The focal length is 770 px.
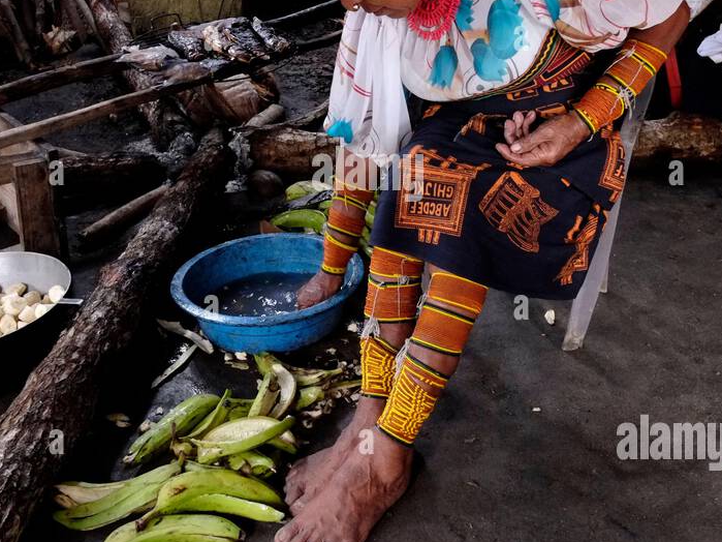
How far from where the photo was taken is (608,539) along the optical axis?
2.13 metres

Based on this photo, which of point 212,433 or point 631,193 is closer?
point 212,433

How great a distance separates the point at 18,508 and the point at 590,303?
1815 mm

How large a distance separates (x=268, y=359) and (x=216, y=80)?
1654 millimetres

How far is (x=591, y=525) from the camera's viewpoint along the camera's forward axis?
2174 millimetres

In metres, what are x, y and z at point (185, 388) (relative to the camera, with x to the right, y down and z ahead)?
(-0.63, 0.42, 2.81)

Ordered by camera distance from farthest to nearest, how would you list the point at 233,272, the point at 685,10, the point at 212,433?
the point at 233,272 → the point at 212,433 → the point at 685,10

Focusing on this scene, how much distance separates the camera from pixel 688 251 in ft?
11.5

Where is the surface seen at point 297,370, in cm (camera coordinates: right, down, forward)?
(-23, 36, 280)

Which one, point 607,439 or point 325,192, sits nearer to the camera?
point 607,439

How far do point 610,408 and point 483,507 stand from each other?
0.64 m

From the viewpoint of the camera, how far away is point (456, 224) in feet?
6.59

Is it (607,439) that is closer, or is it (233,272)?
(607,439)

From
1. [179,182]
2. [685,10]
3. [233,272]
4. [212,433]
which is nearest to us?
[685,10]

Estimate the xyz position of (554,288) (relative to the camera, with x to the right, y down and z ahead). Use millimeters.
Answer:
(519, 44, 2069)

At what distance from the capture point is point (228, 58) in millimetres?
3859

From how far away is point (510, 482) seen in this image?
2.34 m

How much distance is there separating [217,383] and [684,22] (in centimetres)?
193

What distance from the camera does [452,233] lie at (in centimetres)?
202

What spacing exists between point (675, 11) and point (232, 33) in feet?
8.50

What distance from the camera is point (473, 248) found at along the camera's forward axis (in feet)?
6.59

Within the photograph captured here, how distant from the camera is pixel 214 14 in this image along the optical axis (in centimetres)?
728

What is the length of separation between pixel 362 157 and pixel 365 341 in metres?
0.56
